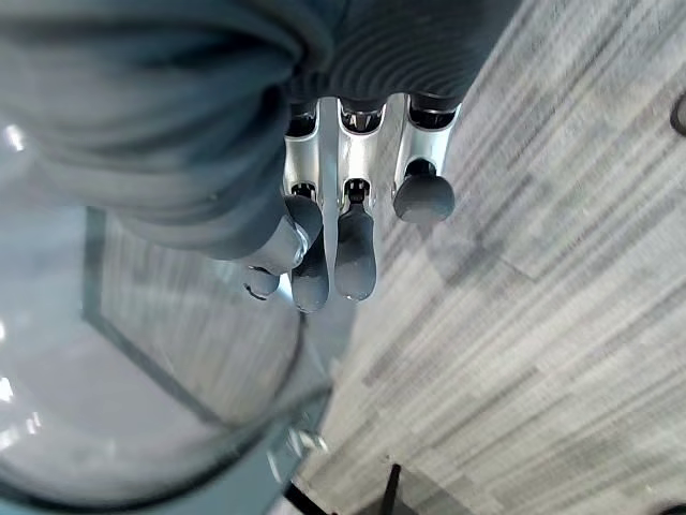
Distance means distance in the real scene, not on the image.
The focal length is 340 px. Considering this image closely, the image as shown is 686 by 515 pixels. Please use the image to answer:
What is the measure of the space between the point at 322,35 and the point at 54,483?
0.228 meters

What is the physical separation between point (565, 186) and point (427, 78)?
51.6cm

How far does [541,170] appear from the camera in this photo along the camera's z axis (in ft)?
1.576

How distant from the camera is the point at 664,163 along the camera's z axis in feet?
1.391

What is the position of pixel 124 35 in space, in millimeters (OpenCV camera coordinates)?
(-20, -24, 34)

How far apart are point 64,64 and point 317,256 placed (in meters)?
0.112

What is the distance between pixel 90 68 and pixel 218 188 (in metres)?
0.021

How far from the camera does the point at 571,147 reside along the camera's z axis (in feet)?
1.496

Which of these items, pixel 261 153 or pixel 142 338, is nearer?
pixel 261 153

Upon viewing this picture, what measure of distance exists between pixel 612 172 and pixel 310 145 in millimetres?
508

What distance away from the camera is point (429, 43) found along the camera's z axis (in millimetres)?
64

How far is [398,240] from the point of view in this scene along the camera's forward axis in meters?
0.625

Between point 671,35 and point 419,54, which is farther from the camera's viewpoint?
point 671,35

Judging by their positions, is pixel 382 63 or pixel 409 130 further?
pixel 409 130

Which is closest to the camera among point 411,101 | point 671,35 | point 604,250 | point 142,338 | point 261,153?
point 261,153

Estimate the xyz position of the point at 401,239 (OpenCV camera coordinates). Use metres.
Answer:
(0.137, -0.064, 0.623)

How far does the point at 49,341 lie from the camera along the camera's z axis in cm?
20.8

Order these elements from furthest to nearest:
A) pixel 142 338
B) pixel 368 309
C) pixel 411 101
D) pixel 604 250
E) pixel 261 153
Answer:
pixel 368 309
pixel 604 250
pixel 142 338
pixel 411 101
pixel 261 153

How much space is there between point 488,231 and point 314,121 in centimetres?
50.0

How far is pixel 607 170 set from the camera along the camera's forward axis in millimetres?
451

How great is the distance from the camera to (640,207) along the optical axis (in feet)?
1.491

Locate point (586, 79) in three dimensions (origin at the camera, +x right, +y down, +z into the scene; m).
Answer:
(0.322, -0.241, 0.420)

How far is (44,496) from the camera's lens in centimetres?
16.6
